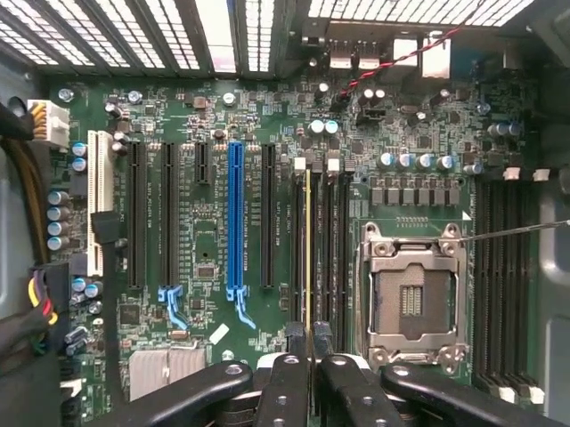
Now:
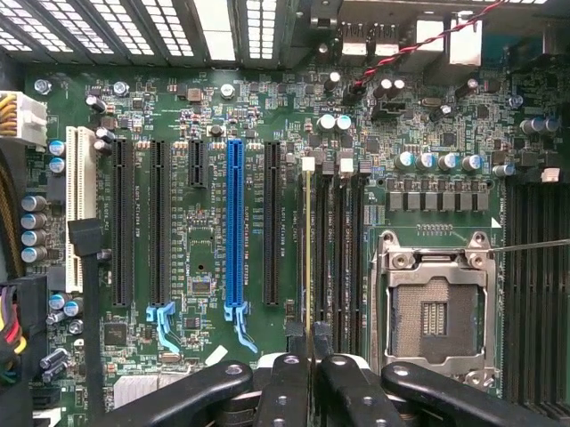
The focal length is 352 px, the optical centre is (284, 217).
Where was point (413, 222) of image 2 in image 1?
[393, 215]
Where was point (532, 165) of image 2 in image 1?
[498, 164]
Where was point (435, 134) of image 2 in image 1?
[412, 137]
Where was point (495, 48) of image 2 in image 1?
[465, 62]
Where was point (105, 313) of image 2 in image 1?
[121, 295]
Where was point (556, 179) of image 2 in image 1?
[516, 177]
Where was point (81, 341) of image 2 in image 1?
[99, 320]
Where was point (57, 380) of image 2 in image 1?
[78, 354]
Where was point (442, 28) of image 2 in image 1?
[415, 46]
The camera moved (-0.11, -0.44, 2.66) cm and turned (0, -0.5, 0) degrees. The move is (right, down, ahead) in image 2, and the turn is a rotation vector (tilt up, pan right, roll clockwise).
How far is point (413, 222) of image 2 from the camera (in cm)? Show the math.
In image 1: (393, 215)
Lens distortion: small
With the camera's turn undone = (393, 215) rotated by (0, 0.5, 0) degrees = (396, 215)
Shift in x = 396 - 413 = -17 px
Pixels from centre = 396 - 284 = 112 px
Depth = (focal length * move right - pixels from centre * move ahead) / shift = (352 * (-0.11) - 112 * 2.66) / (-17) = (-38.72 - 297.92) / (-17) = -336.64 / (-17) = 19.8 cm
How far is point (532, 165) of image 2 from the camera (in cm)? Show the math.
In image 1: (498, 164)
Lens distortion: small
With the camera's turn undone = (498, 164) rotated by (0, 0.5, 0) degrees = (502, 164)
Shift in x = 502 - 532 = -30 px
Pixels from centre = 502 - 284 = 218 px
Depth = (focal length * move right - pixels from centre * move ahead) / shift = (352 * (-0.11) - 218 * 2.66) / (-30) = (-38.72 - 579.88) / (-30) = -618.6 / (-30) = 20.6 cm
